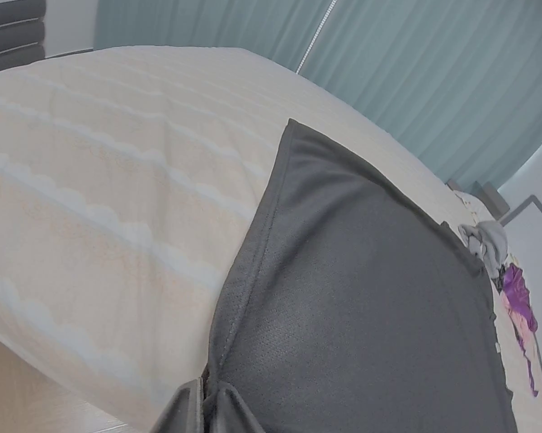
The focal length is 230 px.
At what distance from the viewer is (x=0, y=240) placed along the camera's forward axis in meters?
0.084

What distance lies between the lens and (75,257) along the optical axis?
4.12 inches

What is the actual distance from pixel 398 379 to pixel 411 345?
0.139ft

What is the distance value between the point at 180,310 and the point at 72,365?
0.070 m

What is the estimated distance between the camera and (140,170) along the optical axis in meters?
0.174

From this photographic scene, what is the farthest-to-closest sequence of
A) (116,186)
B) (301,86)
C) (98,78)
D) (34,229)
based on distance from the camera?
(301,86) → (98,78) → (116,186) → (34,229)

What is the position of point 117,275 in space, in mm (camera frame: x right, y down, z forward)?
(-87, 31, 112)

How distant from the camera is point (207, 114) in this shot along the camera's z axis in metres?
0.310

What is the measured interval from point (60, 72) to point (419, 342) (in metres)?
0.574

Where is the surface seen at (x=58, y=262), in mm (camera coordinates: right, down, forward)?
(-121, 21, 98)

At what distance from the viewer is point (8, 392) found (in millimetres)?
180

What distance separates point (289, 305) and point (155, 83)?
0.378 m

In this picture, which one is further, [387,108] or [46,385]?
[387,108]

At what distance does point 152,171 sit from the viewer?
18.0 cm

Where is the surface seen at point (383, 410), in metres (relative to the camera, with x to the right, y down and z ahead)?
(0.093, 0.133, 0.133)

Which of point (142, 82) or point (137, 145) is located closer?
point (137, 145)

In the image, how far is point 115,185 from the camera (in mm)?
152

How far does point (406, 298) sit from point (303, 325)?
0.150 metres

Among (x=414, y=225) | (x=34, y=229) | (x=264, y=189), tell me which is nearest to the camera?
(x=34, y=229)

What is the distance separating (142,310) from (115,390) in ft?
0.156

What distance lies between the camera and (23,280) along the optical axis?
8.2 centimetres

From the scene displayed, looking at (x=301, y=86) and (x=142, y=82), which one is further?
(x=301, y=86)

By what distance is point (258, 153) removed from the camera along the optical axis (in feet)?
0.951
